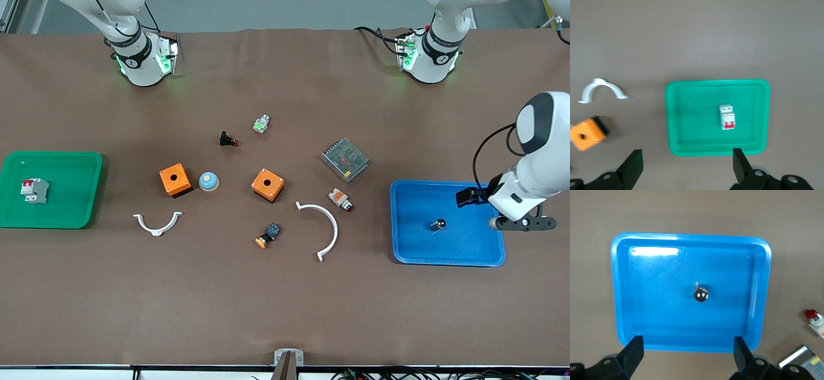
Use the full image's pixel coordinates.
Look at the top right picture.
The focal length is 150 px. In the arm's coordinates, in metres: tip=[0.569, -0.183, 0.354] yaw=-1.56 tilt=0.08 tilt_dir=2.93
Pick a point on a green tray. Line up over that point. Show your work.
Green tray: at (689, 146)
Spot straight below the gripper: (695, 93)
Gap right in the image ≈ -0.023 m
Gap up in the image ≈ -0.195 m
Image right, in the arm's axes = (cos(yaw), sin(yaw)) = (cos(-1.56), sin(-1.56)) = (0.011, -1.000)
Image up, in the arm's axes = (-sin(yaw), cos(yaw)) = (1.000, 0.011)
Move = gap right × image right + gap up × image up = -0.023 × (0.011, -1.000) + (-0.195) × (1.000, 0.011) = (-0.195, 0.021) m
Goal = tip + move = (0.569, -0.183) + (-0.195, 0.021) = (0.374, -0.162) m
Length of the move = √((-0.195)² + 0.021²) = 0.196 m
Lined up before the move (within 0.02 m)? 0.196 ≥ 0.02, so no
